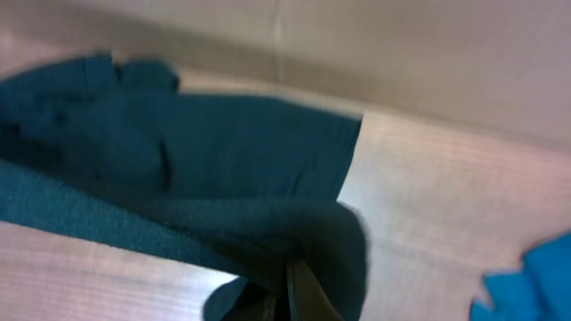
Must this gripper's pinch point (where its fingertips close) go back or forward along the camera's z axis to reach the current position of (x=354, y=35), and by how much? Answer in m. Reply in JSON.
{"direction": "forward", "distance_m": 0.192}

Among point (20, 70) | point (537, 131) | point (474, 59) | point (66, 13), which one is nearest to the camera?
point (474, 59)

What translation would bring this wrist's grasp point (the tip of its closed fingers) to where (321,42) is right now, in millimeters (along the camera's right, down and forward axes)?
(41, -159, 212)

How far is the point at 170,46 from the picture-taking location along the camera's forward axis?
38.4cm

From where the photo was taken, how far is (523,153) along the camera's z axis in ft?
1.137

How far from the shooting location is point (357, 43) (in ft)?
0.969

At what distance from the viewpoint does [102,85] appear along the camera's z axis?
398mm

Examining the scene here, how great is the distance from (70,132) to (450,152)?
18.96 inches

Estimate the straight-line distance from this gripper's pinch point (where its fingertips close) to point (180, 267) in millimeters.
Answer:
277

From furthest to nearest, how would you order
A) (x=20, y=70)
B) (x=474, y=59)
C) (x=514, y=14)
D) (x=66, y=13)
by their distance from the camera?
(x=20, y=70)
(x=66, y=13)
(x=474, y=59)
(x=514, y=14)

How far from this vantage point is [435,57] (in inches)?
11.19

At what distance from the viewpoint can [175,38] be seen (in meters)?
0.366

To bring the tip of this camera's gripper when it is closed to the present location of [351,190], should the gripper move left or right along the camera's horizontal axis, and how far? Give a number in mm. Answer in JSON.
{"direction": "right", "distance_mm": 82}

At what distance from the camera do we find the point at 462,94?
0.320 meters

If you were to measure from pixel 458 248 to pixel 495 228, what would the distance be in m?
0.049

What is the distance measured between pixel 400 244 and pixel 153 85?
1.239ft

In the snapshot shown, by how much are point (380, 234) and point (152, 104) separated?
0.331m

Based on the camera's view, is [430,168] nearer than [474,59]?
No

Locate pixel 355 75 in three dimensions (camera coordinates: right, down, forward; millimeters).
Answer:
(85, -99, 339)

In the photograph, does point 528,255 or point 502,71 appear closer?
point 502,71

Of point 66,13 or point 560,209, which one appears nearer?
point 560,209

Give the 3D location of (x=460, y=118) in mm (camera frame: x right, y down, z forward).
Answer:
(221, -51, 357)

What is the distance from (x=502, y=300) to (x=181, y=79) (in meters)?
0.466

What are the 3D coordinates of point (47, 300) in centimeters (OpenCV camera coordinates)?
(-26.8, 16.1, 32.7)

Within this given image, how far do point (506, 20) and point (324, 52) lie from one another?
6.35 inches

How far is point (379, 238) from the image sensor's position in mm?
326

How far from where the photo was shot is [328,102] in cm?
38.7
